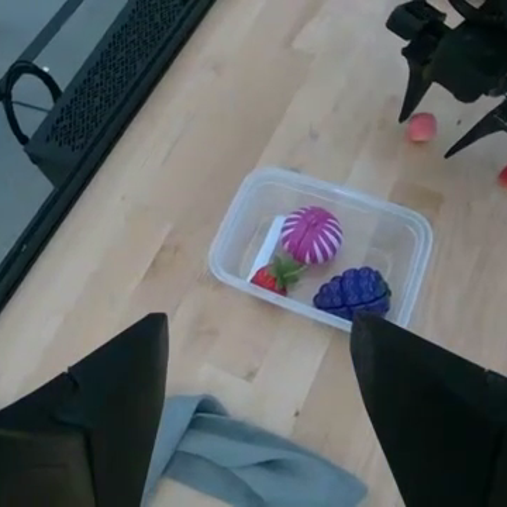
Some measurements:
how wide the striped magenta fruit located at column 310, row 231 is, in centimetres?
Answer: 5.4 cm
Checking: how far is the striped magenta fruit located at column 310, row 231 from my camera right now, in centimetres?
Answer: 40.6 cm
